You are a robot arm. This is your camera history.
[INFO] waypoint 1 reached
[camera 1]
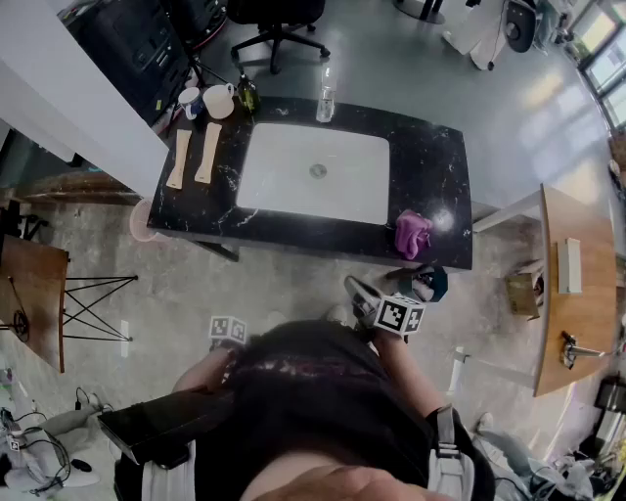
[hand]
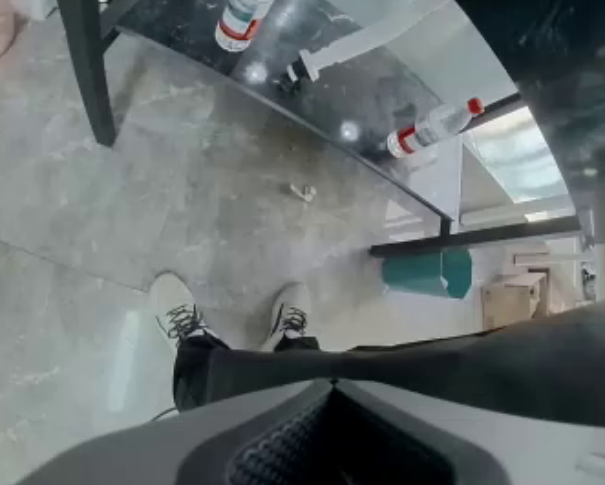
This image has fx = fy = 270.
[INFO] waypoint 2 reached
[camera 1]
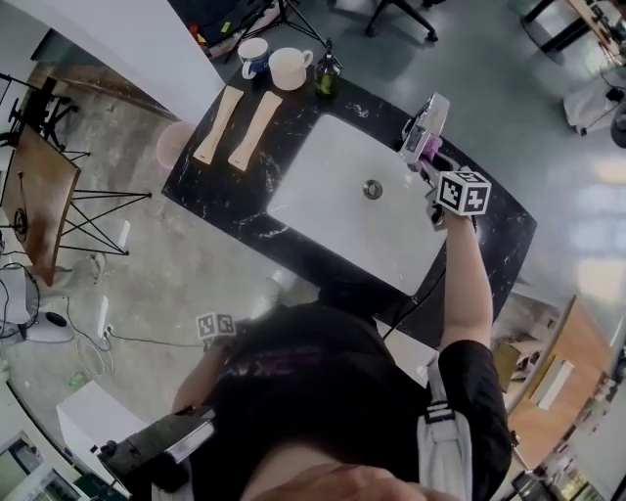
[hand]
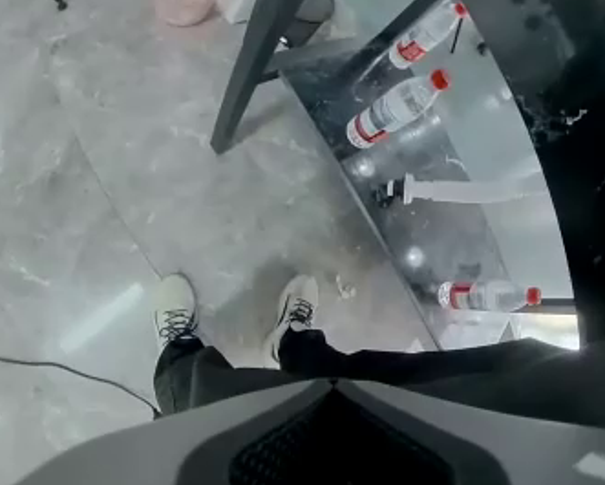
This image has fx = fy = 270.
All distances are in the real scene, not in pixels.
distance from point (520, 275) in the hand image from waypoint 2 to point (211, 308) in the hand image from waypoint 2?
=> Around 92.2 cm.
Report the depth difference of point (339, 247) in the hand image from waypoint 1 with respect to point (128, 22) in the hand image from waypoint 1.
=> Around 59.7 cm, I think.
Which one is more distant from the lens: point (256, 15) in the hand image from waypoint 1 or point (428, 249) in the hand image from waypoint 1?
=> Point (428, 249) in the hand image from waypoint 1 is deeper.
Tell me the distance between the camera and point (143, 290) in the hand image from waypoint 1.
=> It's 63.4 cm away.
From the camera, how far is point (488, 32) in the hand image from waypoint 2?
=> It's 14.6 cm away.
